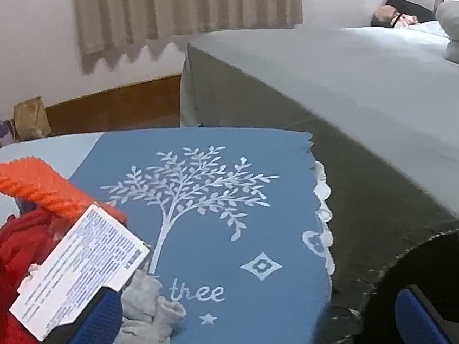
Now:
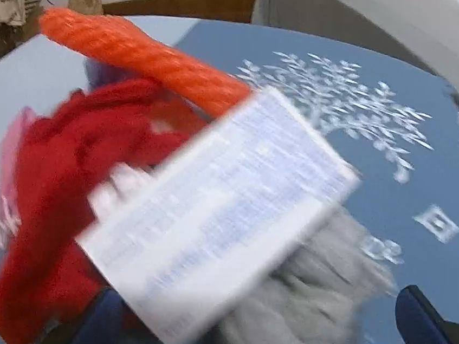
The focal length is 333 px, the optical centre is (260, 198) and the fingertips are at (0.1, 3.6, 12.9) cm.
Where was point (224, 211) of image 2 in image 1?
[75, 282]
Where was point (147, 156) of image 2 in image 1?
[42, 257]
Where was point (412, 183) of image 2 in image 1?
[243, 239]
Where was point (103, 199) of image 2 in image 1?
[22, 284]
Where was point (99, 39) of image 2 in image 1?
[11, 187]
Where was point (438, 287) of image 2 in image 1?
[248, 312]
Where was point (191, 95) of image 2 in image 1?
[64, 216]
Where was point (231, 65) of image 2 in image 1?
[120, 175]
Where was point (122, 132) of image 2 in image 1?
[29, 245]
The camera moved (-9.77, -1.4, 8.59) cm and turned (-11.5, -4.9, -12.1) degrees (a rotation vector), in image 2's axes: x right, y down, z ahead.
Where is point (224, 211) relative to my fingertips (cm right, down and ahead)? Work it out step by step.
In image 1: (75, 282)
Lens distortion: too large to triangulate
Estimated depth ≈ 12.0 cm
Right of the camera = (x - centre x) * depth / focal length = (224 - 260) * 12.0 / 333 = -1.3 cm
Down from the camera = (y - centre y) * depth / focal length = (211 - 198) * 12.0 / 333 = 0.5 cm
Offset = (right, down, depth) - fingertips = (-1.3, 0.5, 12.0) - (0.1, 3.6, 12.9) = (-1.4, -3.1, -0.9) cm
Would closing now pinch that exact spot? no
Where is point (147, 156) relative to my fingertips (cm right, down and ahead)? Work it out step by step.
In image 1: (42, 257)
Lens distortion: too large to triangulate
Estimated depth ≈ 15.4 cm
Right of the camera ≈ -5.5 cm
Down from the camera ≈ -2.1 cm
Offset = (right, down, depth) - fingertips = (-5.5, -2.1, 15.4) - (0.1, 3.6, 12.9) = (-5.6, -5.7, 2.5) cm
Would closing now pinch that exact spot? no
